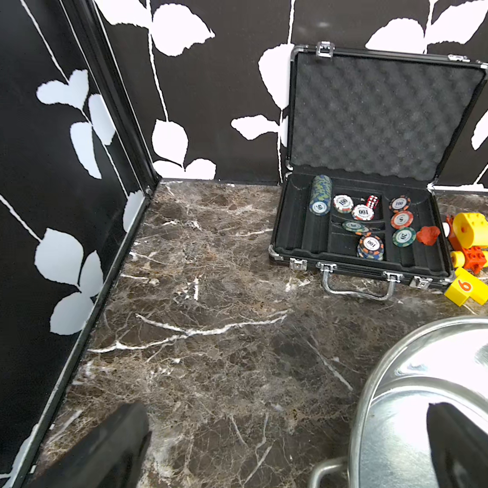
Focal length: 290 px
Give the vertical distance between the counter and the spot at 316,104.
About 6.4 inches.

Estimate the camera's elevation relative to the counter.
About 15.9 inches.

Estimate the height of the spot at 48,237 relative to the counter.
About 3.7 inches.

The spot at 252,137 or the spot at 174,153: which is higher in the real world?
The spot at 252,137.

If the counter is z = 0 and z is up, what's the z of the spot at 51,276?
About 2.1 inches.

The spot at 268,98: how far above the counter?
About 6.2 inches.

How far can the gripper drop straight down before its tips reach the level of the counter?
About 11.7 inches.

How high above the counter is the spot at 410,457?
About 0.0 inches.

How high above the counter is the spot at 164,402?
About 0.0 inches.

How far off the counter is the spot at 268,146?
About 2.6 inches.

